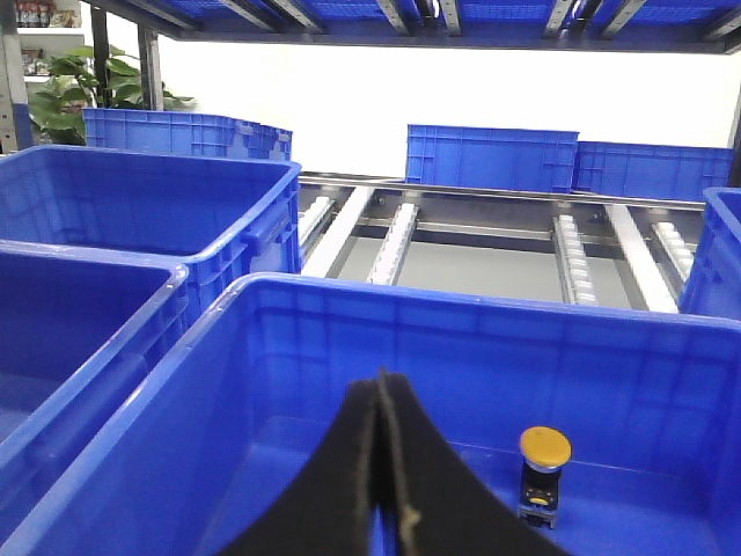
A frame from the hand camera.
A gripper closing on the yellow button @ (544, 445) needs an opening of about 3.9 centimetres.
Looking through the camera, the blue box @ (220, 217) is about 86.4 centimetres away.
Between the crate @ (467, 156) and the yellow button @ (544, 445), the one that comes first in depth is the yellow button.
